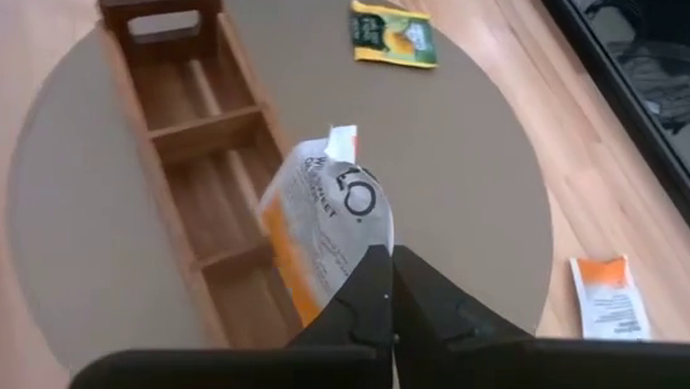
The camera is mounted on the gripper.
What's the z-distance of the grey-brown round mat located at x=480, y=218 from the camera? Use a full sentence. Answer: In camera coordinates, the grey-brown round mat located at x=480, y=218 has a depth of 318 mm.
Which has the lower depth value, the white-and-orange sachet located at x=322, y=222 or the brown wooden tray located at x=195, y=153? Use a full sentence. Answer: Between the white-and-orange sachet located at x=322, y=222 and the brown wooden tray located at x=195, y=153, the one that comes first in depth is the white-and-orange sachet.
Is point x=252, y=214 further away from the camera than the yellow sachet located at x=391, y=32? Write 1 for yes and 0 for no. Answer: 0
